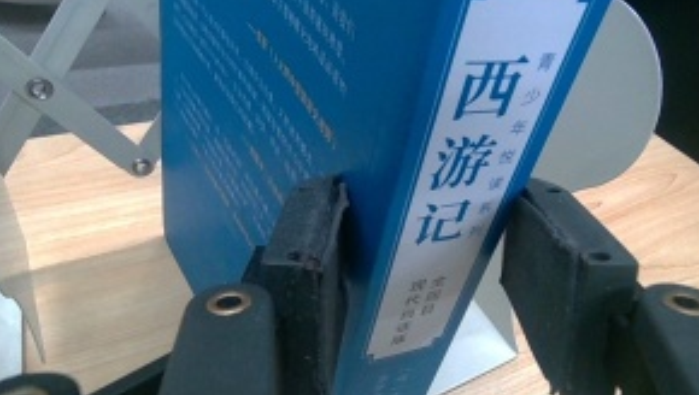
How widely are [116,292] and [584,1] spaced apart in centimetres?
25.4

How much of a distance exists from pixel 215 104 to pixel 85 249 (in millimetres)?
152

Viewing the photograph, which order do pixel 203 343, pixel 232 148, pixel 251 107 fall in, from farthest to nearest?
pixel 232 148 → pixel 251 107 → pixel 203 343

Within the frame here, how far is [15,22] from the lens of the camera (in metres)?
1.64

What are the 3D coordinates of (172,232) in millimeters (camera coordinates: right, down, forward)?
(-91, 18, 274)

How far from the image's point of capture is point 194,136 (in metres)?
0.20

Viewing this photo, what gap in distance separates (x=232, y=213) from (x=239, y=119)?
3.9 cm

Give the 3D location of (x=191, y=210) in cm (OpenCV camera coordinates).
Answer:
(-6.8, 0.6, 22.8)

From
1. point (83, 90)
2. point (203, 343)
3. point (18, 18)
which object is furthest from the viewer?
point (18, 18)

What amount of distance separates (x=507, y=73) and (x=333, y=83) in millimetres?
30

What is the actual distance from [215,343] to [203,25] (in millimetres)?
136

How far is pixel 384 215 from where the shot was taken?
81 millimetres

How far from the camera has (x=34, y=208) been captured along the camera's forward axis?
0.967ft

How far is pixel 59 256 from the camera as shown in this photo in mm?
274

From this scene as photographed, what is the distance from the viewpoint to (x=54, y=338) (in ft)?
0.79

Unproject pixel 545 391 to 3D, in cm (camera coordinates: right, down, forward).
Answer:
(9.6, 9.5, 25.3)

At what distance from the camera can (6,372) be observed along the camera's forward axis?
224mm

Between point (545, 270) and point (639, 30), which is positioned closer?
point (545, 270)

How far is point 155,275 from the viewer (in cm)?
27.3

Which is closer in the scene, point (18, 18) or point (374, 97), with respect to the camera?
point (374, 97)

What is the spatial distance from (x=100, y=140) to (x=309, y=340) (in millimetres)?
205

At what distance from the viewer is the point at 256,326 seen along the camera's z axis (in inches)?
2.54

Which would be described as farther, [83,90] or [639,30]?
[83,90]
